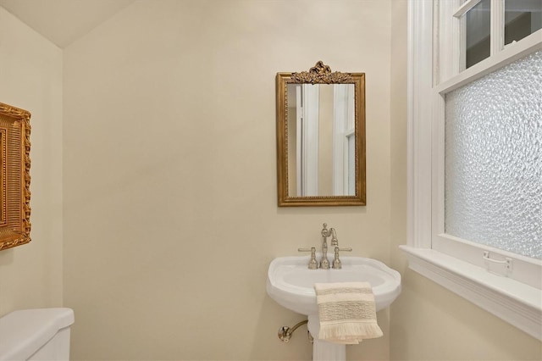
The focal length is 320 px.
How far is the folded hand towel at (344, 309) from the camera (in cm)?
124.5
